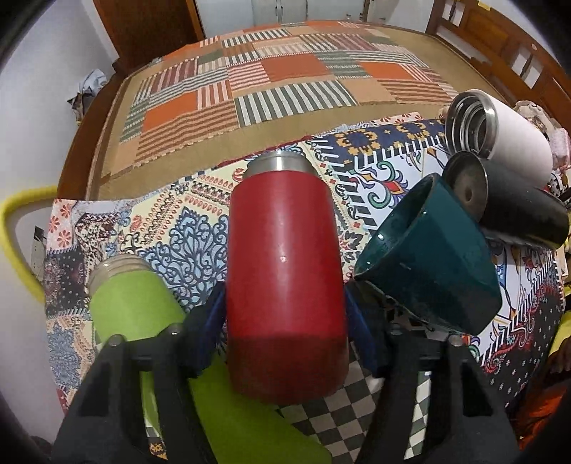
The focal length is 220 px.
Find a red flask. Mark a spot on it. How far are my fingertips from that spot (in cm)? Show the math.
Where the fingertips would meet: at (285, 286), depth ≈ 13.1 cm
Red flask: at (288, 355), depth ≈ 7.9 cm
Ahead = object depth - fingertip depth = 7.9 - 13.1 = -5.2 cm
Right of the fingertips ≈ 0.1 cm
Down from the fingertips ≈ 1.6 cm
Distance = √(ahead² + right² + down²) = √((-5.2)² + 0.1² + 1.6²) = 5.4 cm
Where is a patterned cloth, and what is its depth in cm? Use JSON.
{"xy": [227, 82], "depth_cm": 52.2}
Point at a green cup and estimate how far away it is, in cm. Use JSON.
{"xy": [427, 256], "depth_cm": 7.7}
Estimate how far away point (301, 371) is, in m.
0.077
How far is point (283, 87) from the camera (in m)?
0.492
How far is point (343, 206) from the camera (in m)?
0.162
